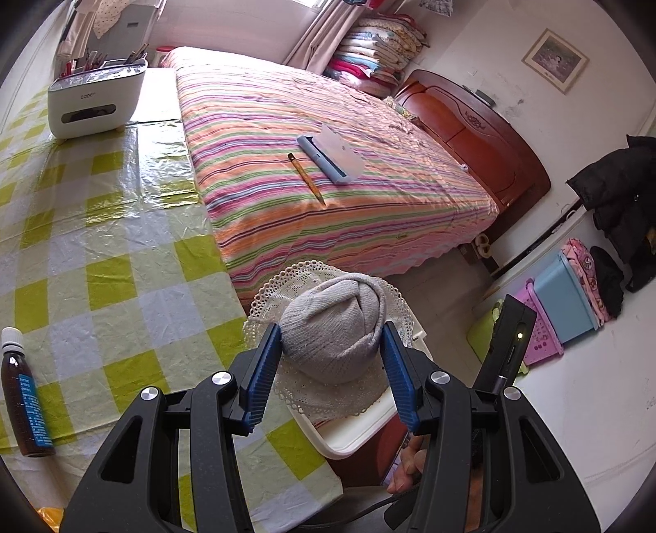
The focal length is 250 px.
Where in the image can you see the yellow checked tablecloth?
(103, 229)

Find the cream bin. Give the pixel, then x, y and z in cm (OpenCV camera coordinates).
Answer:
(349, 436), at (2.2, 18.2, 23.1)

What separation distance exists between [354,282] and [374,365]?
4.5cm

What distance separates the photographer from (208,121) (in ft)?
1.436

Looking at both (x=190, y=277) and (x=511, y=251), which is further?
(x=511, y=251)

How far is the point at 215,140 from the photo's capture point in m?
0.409

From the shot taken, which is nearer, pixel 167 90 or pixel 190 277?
pixel 190 277

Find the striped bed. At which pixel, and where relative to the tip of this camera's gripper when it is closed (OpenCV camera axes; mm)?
[273,219], offset (-82, -108, 232)

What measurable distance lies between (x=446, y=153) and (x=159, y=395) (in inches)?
86.10

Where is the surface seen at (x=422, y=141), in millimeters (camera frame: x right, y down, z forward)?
(634, -874, 1490)

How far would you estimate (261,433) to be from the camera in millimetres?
184

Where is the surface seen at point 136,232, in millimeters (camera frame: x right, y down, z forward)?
(-224, -42, 229)

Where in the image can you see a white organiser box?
(92, 100)

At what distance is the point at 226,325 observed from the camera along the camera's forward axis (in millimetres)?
231

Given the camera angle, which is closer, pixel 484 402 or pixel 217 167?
pixel 484 402

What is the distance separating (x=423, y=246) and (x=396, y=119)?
111.0cm

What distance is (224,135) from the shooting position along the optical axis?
1.378 feet

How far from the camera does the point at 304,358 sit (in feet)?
0.355

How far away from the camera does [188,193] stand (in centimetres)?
30.1

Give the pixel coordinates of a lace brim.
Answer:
(274, 299)

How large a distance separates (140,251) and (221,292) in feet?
0.355

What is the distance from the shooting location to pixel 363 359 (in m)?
0.111

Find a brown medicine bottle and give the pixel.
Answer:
(22, 393)
